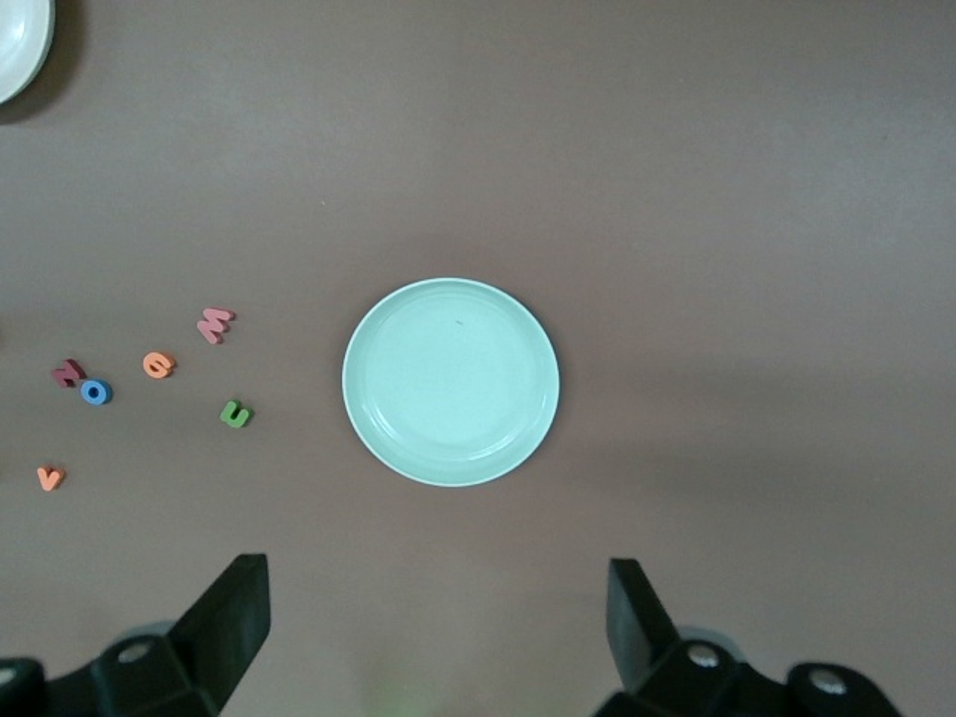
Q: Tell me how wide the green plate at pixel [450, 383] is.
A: Best guess: 19.9 cm.
